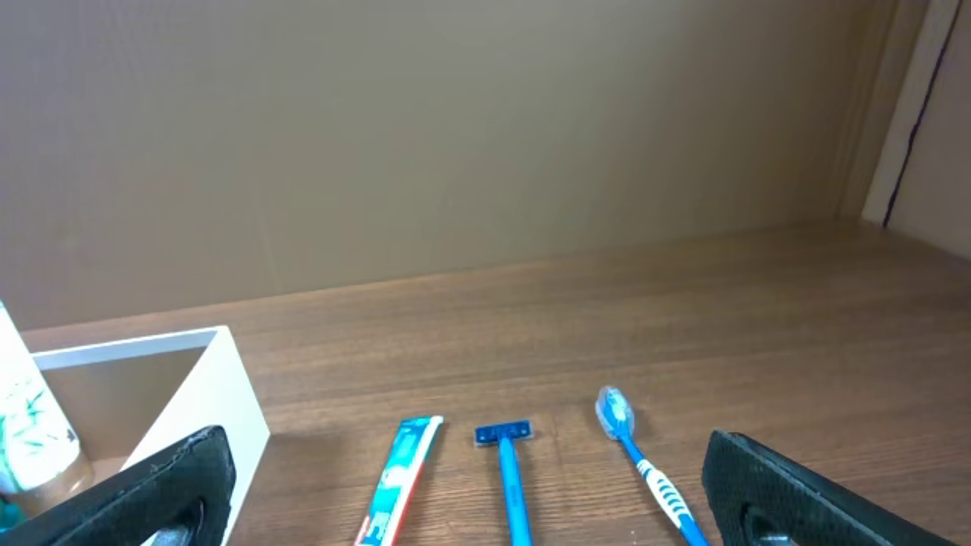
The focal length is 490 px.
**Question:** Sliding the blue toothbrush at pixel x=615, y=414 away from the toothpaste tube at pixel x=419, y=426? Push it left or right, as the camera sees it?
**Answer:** right

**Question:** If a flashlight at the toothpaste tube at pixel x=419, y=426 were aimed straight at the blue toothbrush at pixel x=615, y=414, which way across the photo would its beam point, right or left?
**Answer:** right

